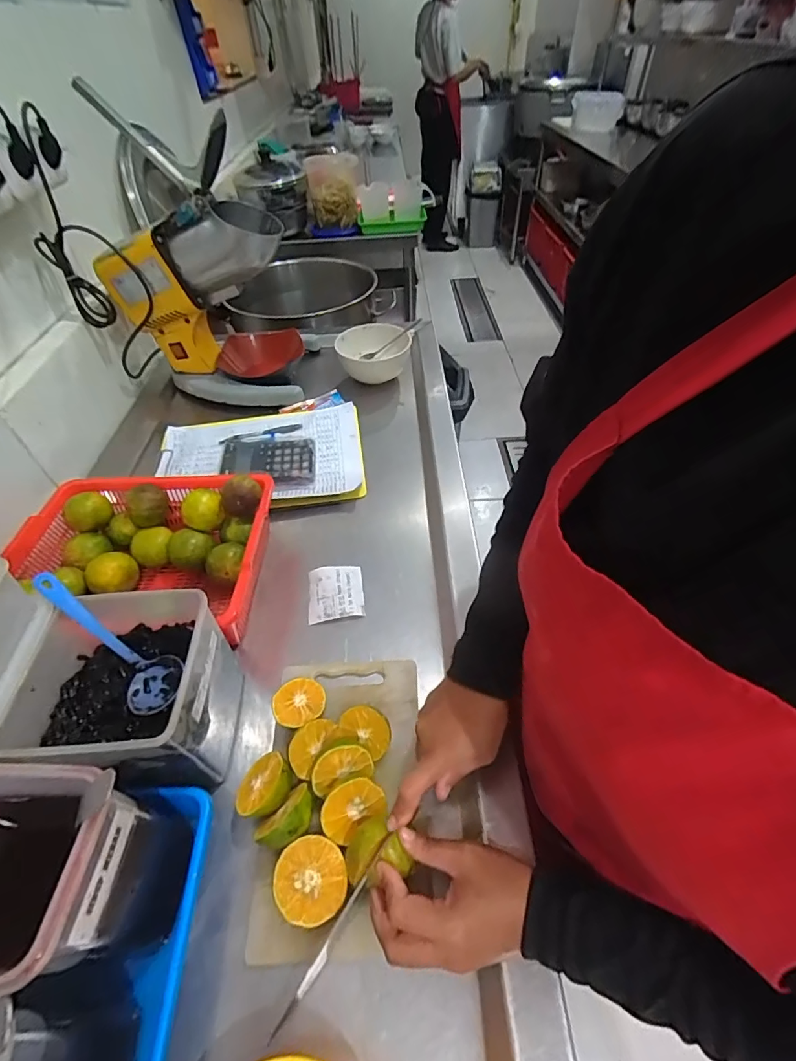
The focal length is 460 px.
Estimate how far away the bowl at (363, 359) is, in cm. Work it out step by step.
Edge pixels: (333, 345), (411, 345)
True span ≈ 15.0 cm
Span in pixels = 411 - 333 = 78 px
Depth = focal length · true span / span in pixels = 460 · 15.0 / 78 = 88.5 cm
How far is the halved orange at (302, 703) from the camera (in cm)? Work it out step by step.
Edge pixels: (271, 703), (326, 703)
True span ≈ 5.5 cm
Span in pixels = 326 - 271 = 55 px
Depth = focal length · true span / span in pixels = 460 · 5.5 / 55 = 46.0 cm
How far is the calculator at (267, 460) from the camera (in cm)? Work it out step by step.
Edge pixels: (221, 460), (315, 460)
True span ≈ 14.6 cm
Span in pixels = 315 - 221 = 94 px
Depth = focal length · true span / span in pixels = 460 · 14.6 / 94 = 71.4 cm
